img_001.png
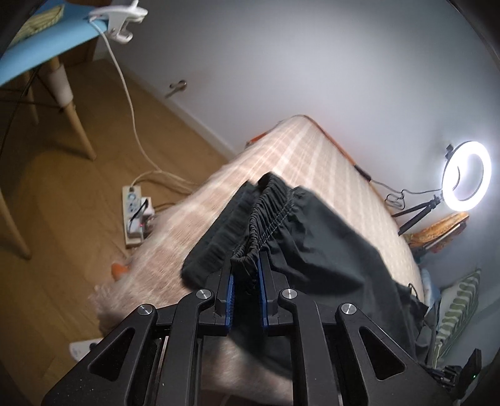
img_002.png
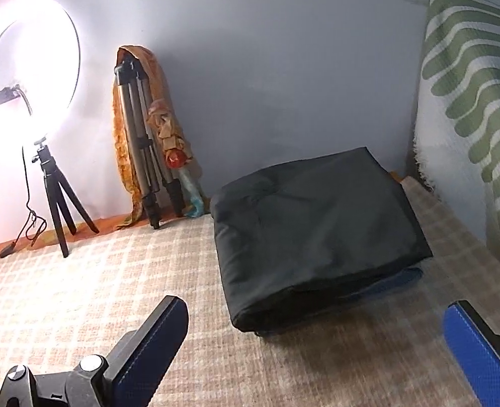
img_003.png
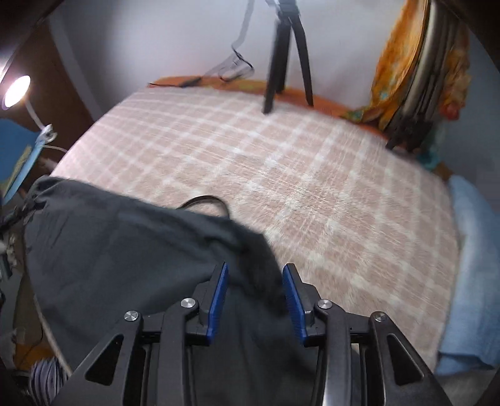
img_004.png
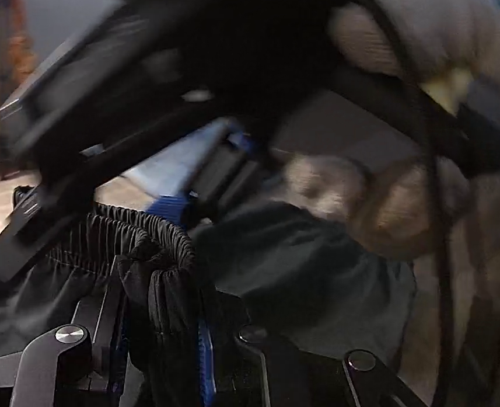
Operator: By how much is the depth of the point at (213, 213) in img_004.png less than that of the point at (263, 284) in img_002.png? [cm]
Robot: 10.6 cm
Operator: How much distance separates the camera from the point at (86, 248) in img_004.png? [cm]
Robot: about 14.5 cm
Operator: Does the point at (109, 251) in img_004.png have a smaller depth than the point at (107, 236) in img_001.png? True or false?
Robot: true
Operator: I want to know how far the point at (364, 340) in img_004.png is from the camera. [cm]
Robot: about 23.2 cm
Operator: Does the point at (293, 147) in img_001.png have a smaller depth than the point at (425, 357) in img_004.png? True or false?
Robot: false
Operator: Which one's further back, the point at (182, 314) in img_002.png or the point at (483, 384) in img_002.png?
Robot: the point at (182, 314) in img_002.png
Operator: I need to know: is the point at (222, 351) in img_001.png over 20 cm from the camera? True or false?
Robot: false
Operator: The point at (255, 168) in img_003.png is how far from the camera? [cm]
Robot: about 22.0 cm
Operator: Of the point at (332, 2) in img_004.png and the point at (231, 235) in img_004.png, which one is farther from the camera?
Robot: the point at (231, 235) in img_004.png
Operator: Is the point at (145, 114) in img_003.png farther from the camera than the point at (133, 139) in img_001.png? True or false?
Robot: false
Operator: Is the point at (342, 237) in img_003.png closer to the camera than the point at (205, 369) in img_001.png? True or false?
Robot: false
